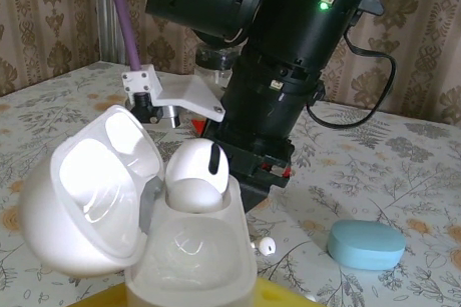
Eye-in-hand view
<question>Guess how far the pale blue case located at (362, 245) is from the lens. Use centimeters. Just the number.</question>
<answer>31.0</answer>
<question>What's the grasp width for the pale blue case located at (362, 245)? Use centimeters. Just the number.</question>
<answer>4.0</answer>
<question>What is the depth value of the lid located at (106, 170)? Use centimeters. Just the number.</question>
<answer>7.8</answer>
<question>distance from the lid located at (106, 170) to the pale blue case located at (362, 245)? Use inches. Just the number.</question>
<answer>11.3</answer>
